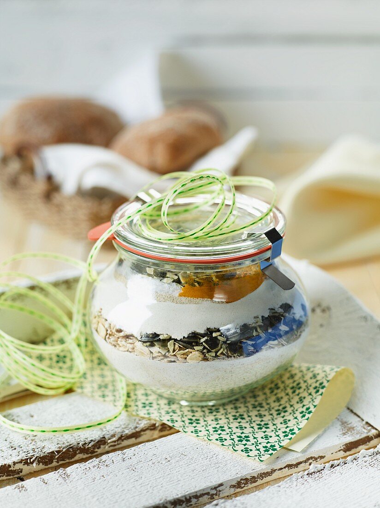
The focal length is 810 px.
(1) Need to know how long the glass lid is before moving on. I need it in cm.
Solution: 9.6 cm
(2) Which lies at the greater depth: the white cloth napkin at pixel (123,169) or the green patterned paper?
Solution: the white cloth napkin
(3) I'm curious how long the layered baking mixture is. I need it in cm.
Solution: 11.9 cm
